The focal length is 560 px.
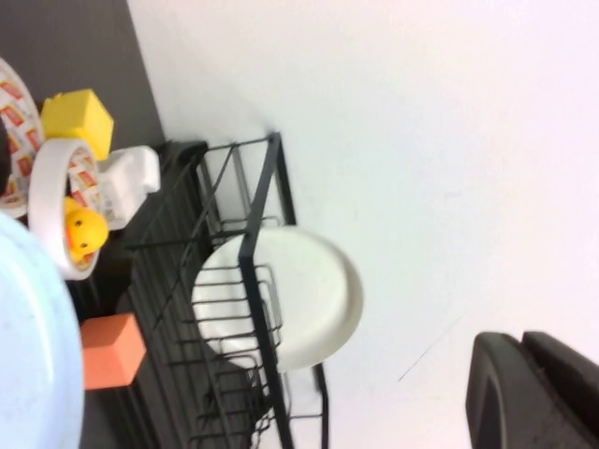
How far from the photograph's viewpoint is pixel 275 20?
24.48 inches

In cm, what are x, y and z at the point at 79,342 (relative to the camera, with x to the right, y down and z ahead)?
(-14.6, 7.5, 38.4)

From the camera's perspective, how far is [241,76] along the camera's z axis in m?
0.649

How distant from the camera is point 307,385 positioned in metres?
0.852

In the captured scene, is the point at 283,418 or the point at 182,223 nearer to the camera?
the point at 283,418

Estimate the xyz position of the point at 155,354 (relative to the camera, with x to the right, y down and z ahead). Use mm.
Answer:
(-129, 113, 522)

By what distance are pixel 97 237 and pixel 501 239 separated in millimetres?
518

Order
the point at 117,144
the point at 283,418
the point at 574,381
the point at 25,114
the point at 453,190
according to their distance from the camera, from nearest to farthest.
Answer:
the point at 574,381 → the point at 25,114 → the point at 283,418 → the point at 117,144 → the point at 453,190

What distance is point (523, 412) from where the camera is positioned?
8.1 centimetres

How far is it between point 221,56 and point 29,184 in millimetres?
348

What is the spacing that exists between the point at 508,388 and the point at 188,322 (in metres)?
0.533

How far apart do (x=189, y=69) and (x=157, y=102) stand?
5.6 centimetres

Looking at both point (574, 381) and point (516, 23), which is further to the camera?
point (516, 23)

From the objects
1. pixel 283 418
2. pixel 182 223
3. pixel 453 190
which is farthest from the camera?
pixel 453 190

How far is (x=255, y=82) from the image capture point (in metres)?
0.652

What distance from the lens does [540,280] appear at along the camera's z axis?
2.417 feet

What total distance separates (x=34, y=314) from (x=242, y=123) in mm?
376

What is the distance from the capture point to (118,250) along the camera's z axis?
1.437 feet

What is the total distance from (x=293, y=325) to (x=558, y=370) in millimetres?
566

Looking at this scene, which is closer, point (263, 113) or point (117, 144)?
point (117, 144)

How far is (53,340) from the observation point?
1.220 ft

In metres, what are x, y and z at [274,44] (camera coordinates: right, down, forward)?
(-0.024, -0.210, 0.633)

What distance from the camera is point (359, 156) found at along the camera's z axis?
68.5cm
